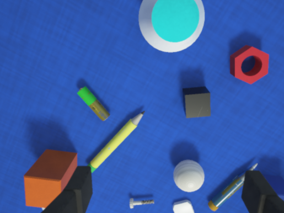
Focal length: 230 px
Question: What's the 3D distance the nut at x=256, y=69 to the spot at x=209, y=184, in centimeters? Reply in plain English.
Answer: A string stretched from the nut at x=256, y=69 to the spot at x=209, y=184 would measure 18.3 centimeters.

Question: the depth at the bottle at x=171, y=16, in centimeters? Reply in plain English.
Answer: The camera is separated from the bottle at x=171, y=16 by 14.7 centimeters.

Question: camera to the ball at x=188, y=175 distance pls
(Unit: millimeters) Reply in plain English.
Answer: From the viewpoint of this photo, the ball at x=188, y=175 is 306 millimeters away.

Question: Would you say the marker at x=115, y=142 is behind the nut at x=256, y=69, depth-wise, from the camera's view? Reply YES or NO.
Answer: YES

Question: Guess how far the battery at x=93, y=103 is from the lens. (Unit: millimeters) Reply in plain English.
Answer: The camera is separated from the battery at x=93, y=103 by 306 millimeters.

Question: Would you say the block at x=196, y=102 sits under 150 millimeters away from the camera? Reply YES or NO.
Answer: NO

